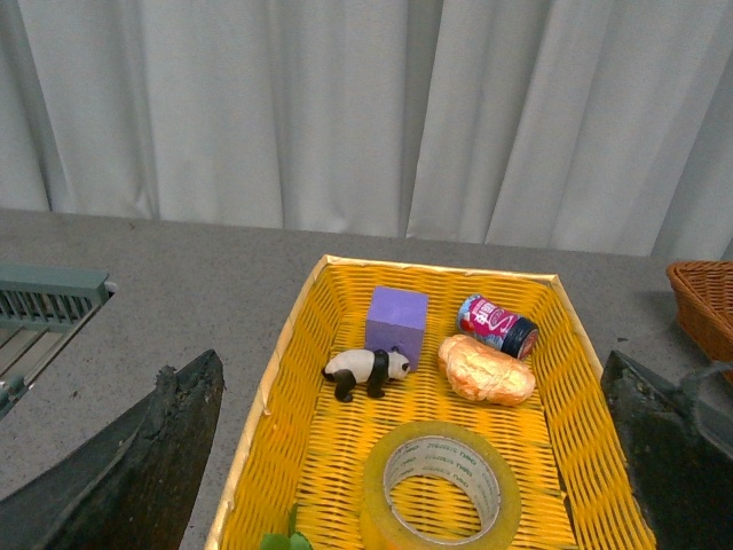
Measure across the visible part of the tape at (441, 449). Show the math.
Real size ≈ 11.0 cm
Edges: (364, 485), (517, 485)
Size in the image = 517 - 364 = 153 px
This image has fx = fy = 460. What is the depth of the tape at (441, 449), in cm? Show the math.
Distance = focal length × real size / size in the image = 460 × 11.0 / 153 = 33.1 cm
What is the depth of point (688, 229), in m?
0.716
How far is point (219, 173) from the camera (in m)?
0.703
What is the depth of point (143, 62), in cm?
62.9
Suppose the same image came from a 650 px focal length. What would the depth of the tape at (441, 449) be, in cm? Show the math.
Distance = focal length × real size / size in the image = 650 × 11.0 / 153 = 46.7 cm
